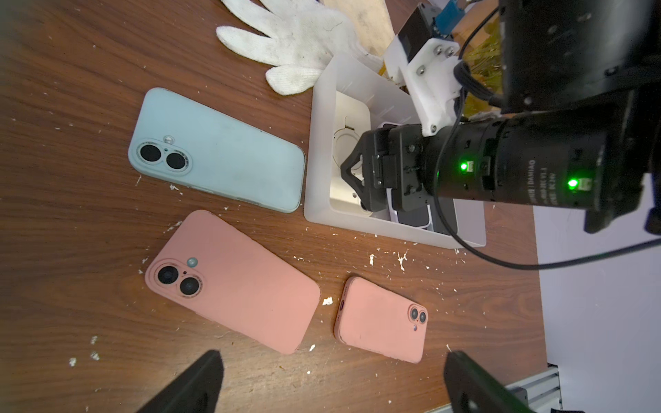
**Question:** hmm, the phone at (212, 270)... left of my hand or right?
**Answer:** Left.

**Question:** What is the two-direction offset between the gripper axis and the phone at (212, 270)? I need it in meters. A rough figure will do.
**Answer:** 0.11 meters to the left, then 0.05 meters down.

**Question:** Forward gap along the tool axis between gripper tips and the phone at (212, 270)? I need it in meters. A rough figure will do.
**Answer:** Approximately 0.11 meters.

